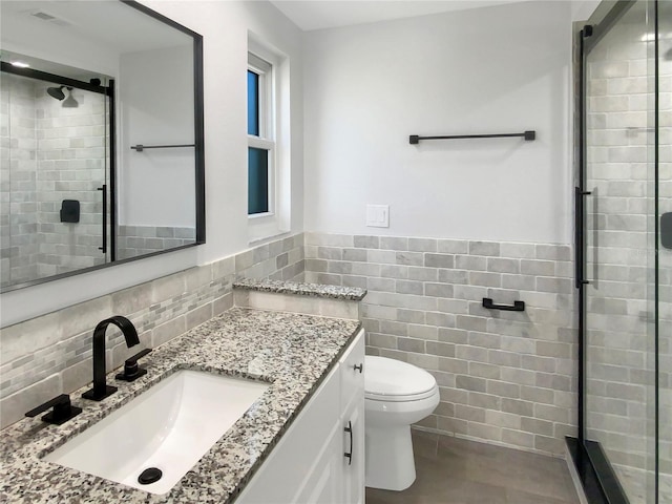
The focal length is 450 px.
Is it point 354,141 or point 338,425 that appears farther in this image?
point 354,141

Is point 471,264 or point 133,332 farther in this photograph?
point 471,264

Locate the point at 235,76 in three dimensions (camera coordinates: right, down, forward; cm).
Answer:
(-44, -77, 197)

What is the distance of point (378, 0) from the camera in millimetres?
2318

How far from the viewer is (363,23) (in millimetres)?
2584

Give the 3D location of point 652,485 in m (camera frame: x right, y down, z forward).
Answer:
(1.19, 0.88, 1.70)

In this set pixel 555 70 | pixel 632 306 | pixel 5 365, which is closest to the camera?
pixel 5 365

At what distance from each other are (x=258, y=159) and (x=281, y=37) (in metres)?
0.66

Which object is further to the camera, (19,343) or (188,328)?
(188,328)

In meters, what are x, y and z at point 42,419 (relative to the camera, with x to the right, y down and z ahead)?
(-0.68, 0.39, 1.04)

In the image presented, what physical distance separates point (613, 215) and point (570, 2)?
1089 millimetres

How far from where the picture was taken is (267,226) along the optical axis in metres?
2.53

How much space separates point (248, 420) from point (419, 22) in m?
2.29

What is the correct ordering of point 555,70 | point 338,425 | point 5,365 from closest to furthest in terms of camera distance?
point 5,365 < point 338,425 < point 555,70

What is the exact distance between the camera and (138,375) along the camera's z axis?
126 centimetres

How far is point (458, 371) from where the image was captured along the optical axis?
101 inches

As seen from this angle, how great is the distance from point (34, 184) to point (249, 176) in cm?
139

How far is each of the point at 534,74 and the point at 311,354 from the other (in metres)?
1.88

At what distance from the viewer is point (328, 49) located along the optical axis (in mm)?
2682

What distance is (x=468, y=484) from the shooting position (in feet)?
7.22

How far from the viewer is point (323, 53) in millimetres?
2689

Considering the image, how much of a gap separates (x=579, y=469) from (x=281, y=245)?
6.06 ft

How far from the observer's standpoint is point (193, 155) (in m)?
1.70
